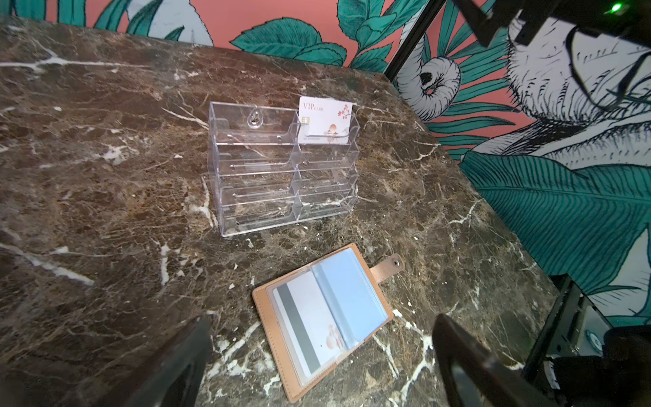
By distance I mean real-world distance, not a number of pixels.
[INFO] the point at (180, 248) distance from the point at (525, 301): 59.5 cm
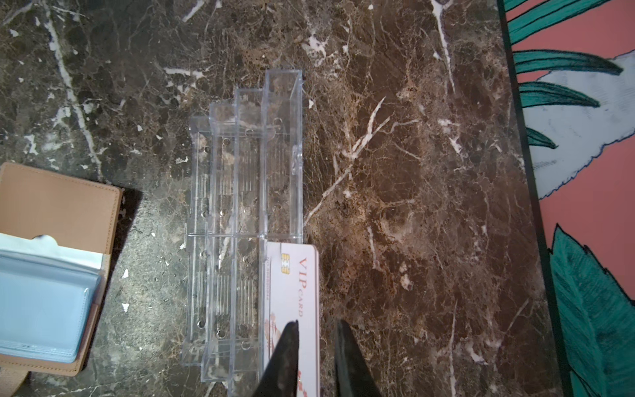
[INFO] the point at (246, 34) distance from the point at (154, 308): 28.0 cm
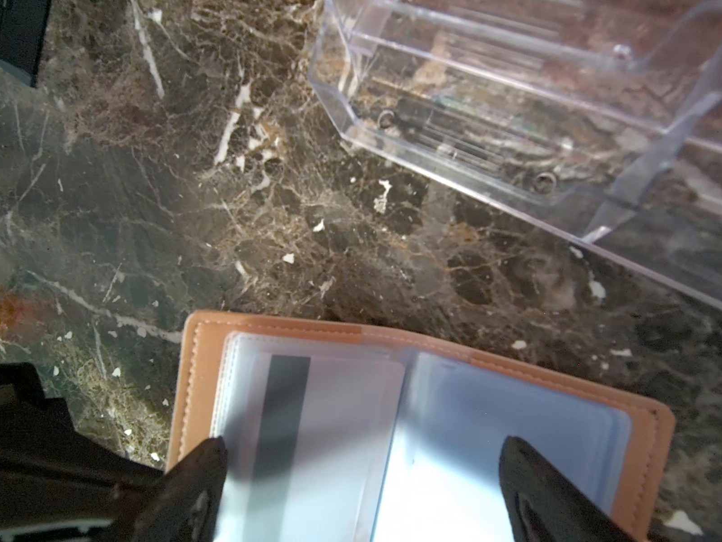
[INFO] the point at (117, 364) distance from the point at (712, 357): 27.8 cm
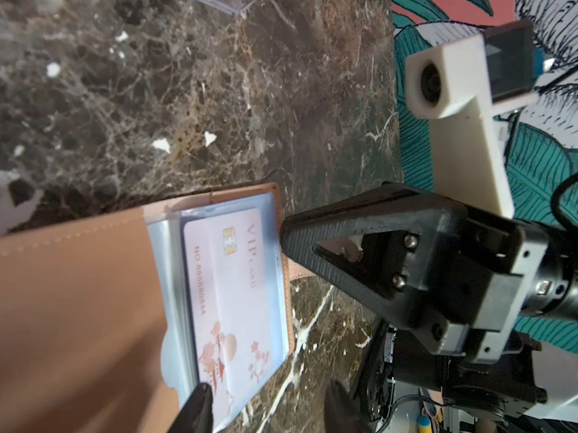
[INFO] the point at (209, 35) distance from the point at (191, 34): 1.2 cm
